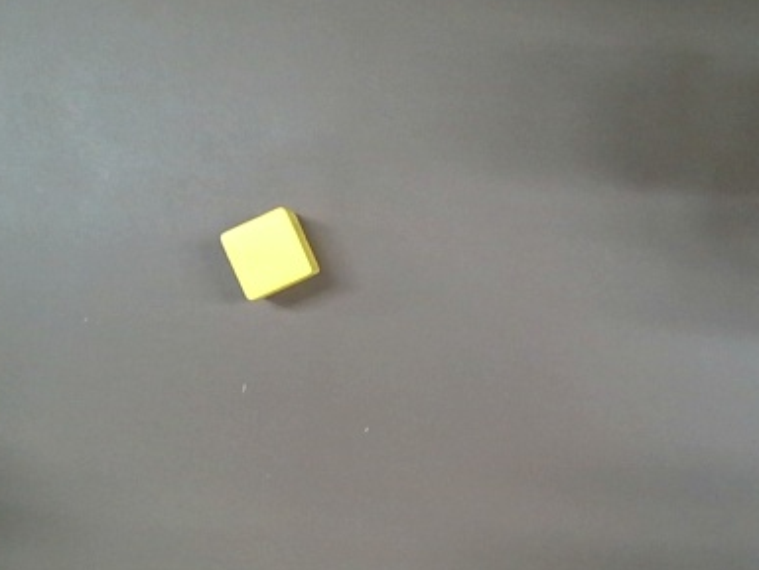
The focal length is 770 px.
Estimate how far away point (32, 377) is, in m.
0.582
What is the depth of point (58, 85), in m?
0.554
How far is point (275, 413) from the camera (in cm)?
58.1
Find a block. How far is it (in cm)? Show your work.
Position in the image: (269, 247)
Edges: (233, 269), (307, 237)
Size in the image = √((307 − 233)² + (269 − 237)²) = 81 px
Physical size ≈ 5.5 cm
Distance from the camera = focal length × physical size ÷ size in the image = 770 × 5.5 ÷ 81 = 52.3 cm
